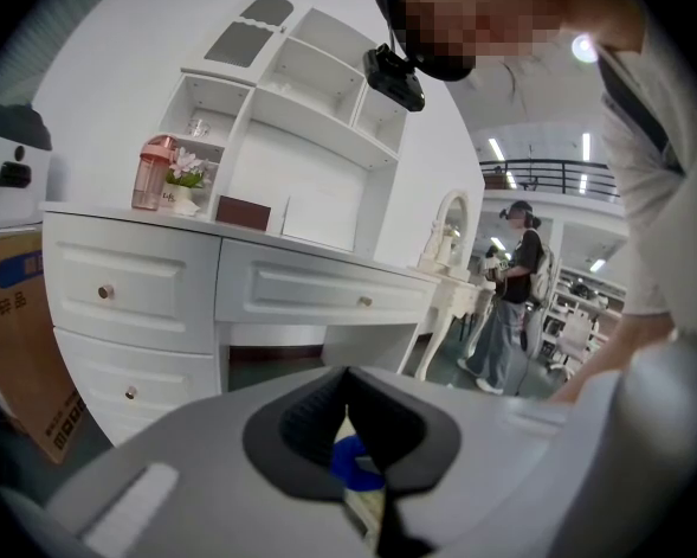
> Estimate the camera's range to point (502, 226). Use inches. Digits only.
157.5
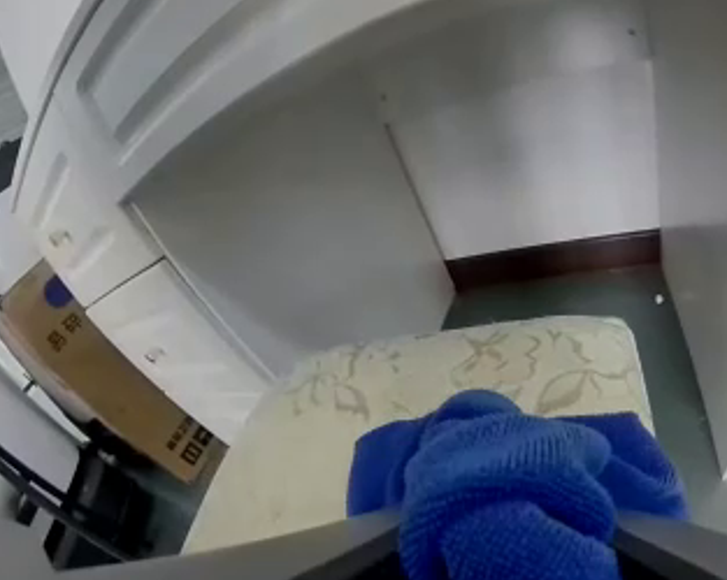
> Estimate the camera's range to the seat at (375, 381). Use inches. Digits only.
7.7
